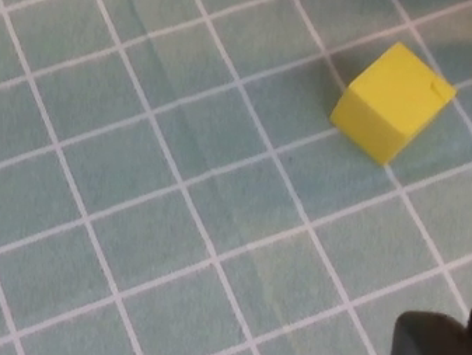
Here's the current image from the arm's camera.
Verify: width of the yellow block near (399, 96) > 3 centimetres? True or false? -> true
